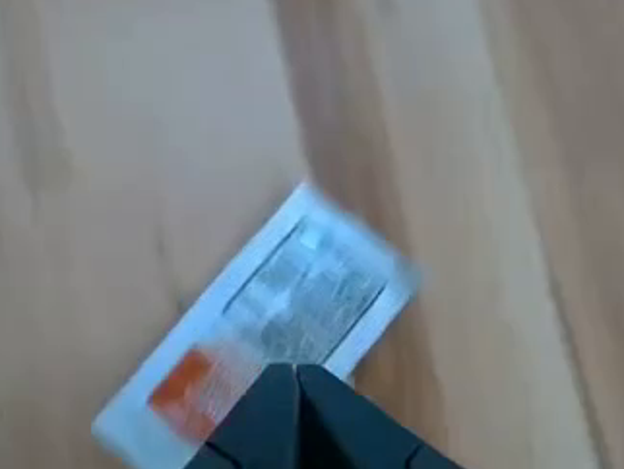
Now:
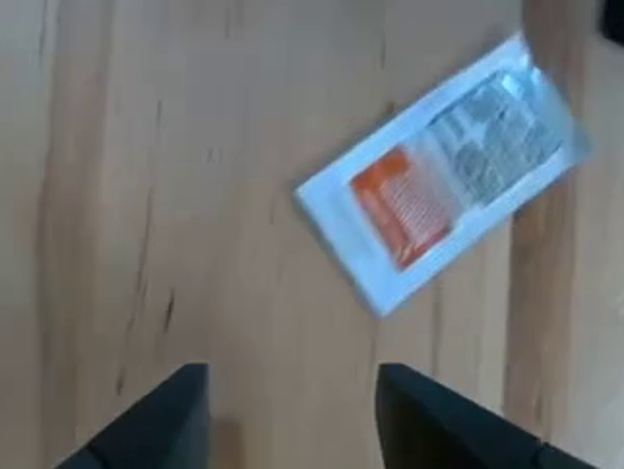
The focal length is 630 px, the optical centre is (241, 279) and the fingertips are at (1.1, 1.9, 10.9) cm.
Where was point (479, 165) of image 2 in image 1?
[290, 339]
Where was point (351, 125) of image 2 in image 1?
[143, 330]
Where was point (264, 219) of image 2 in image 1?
[66, 464]
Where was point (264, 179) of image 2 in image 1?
[58, 422]
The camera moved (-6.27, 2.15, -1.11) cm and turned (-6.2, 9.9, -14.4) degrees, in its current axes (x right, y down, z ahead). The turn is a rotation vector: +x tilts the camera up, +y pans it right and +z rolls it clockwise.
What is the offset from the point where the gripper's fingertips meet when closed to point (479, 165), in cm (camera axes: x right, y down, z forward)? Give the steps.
Same point in image 1: (290, 339)
Lens distortion: small
Corrected for the turn = (290, 339) rotated by (6.2, -9.9, 14.4) degrees = (174, 268)
Parallax in x = 174 − 479 = -305 px
Pixels from centre = 174 − 241 = -67 px
Depth = (focal length × move right − pixels from centre × move ahead) / parallax = (630 × (-6.27) − (-67) × (-1.11)) / (-305) = (-3950.1 − 74.37) / (-305) = -4024.47 / (-305) = 13.2 cm
Right of the camera = (x − centre x) × depth / focal length = (479 − 241) × 13.2 / 630 = 5.0 cm
Down from the camera = (y − centre y) × depth / focal length = (165 − 279) × 13.2 / 630 = -2.4 cm
From the fingertips = (right, down, depth) − fingertips = (5.0, -2.4, 13.2) − (1.1, 1.9, 10.9) = (3.9, -4.3, 2.3) cm
If I closed now, would that point be between the fingertips? no
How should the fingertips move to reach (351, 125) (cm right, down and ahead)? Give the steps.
Same point in image 1: (143, 330)
Lens distortion: small
Corrected for the turn = (143, 330) rotated by (6.2, -9.9, 14.4) degrees = (27, 222)
Parallax in x = 27 − 351 = -324 px
Pixels from centre = 27 − 241 = -214 px
Depth = (focal length × move right − pixels from centre × move ahead) / parallax = (630 × (-6.27) − (-214) × (-1.11)) / (-324) = (-3950.1 − 237.54) / (-324) = -4187.64 / (-324) = 12.9 cm
Right of the camera = (x − centre x) × depth / focal length = (351 − 241) × 12.9 / 630 = 2.3 cm
Down from the camera = (y − centre y) × depth / focal length = (125 − 279) × 12.9 / 630 = -3.2 cm
From the fingertips = (right, down, depth) − fingertips = (2.3, -3.2, 12.9) − (1.1, 1.9, 10.9) = (1.2, -5.1, 2.0) cm
If I closed now, would that point be between the fingertips? no
